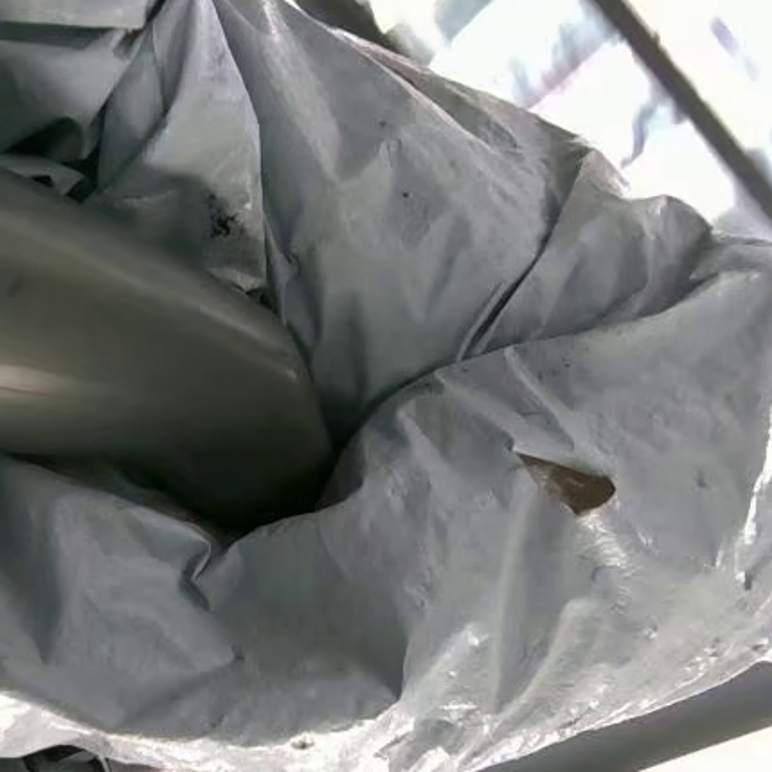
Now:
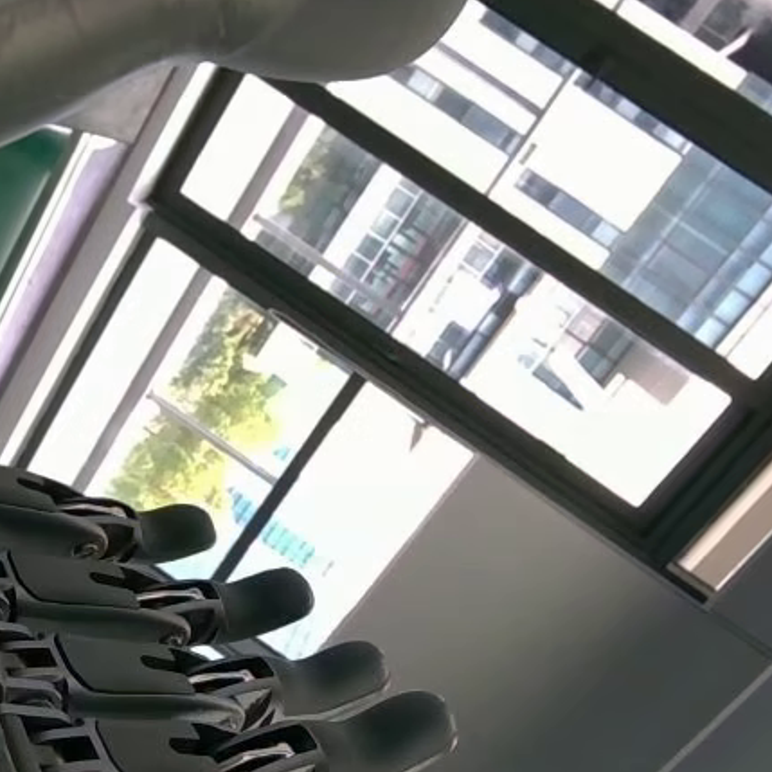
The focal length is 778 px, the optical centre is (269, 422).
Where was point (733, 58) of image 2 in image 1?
out of view
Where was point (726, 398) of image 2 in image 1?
out of view
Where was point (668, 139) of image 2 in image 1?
out of view
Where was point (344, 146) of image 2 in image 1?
out of view
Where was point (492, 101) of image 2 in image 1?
out of view
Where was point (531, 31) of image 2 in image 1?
out of view
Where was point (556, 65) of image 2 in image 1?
out of view
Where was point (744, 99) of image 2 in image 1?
out of view
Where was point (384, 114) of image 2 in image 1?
out of view
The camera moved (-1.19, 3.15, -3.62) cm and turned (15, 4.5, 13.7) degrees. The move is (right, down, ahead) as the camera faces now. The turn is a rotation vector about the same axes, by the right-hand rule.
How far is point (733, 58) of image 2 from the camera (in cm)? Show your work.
Match in image 1: out of view, so can't triangulate
Depth ≈ 237.1 cm
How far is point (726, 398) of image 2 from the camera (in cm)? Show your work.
Match in image 1: out of view, so can't triangulate
Depth ≈ 245.0 cm
